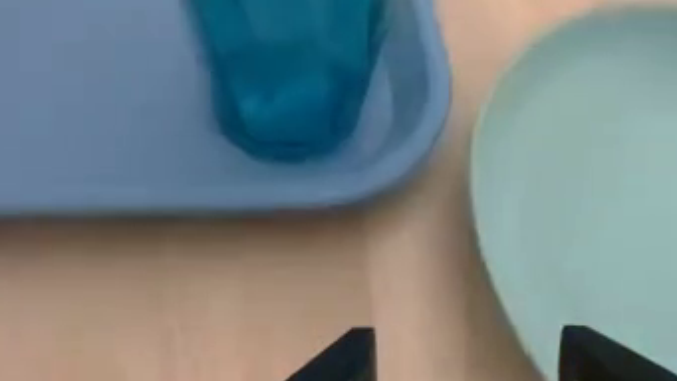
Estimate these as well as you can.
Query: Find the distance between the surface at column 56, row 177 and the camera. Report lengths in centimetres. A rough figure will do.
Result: 24 cm
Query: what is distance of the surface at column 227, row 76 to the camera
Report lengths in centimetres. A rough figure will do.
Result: 23 cm
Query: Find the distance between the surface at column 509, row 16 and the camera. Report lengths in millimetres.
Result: 322 mm
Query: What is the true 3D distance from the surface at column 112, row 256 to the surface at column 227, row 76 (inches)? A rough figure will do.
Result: 3 in
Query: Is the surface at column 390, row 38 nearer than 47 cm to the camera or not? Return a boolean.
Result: true
